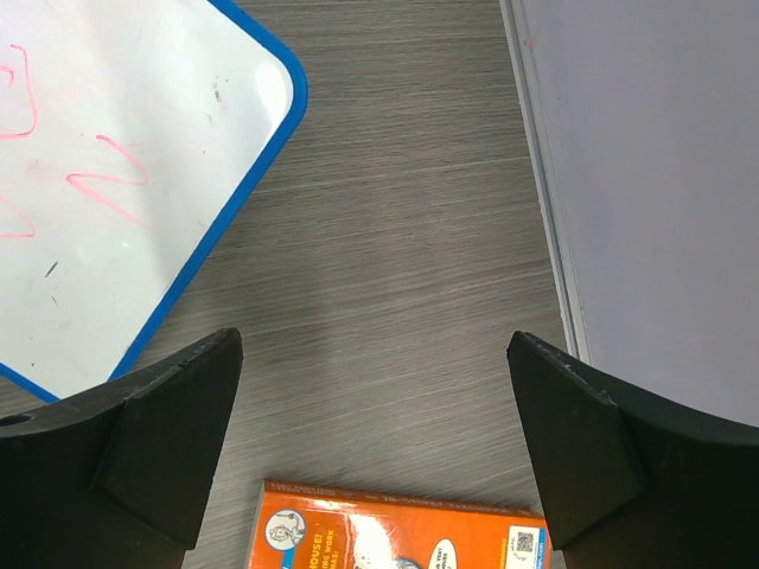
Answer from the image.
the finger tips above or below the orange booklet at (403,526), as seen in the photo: Above
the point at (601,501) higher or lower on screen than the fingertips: Lower
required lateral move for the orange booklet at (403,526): Right
